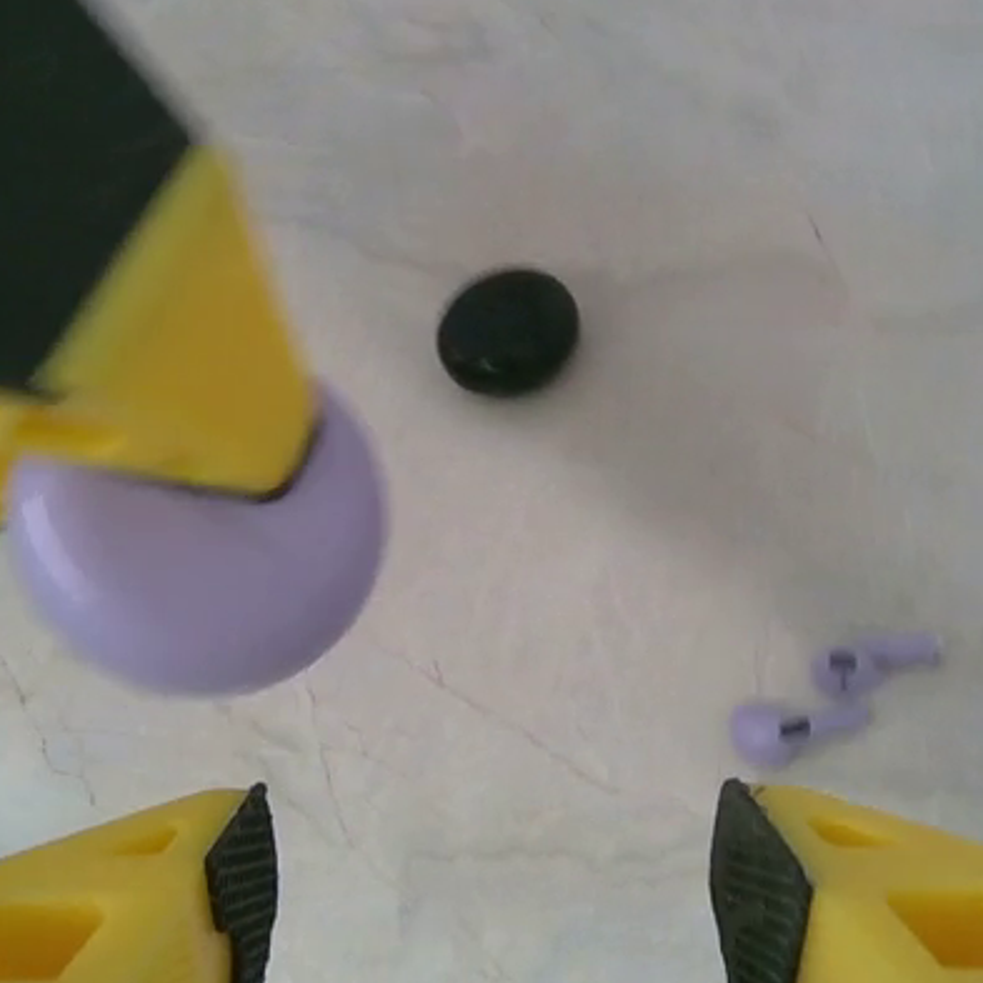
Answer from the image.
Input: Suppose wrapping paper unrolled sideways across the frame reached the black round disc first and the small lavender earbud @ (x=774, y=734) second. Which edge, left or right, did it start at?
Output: left
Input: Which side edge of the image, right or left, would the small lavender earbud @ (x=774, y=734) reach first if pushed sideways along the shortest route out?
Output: right
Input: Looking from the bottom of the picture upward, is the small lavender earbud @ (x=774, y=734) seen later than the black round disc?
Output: no
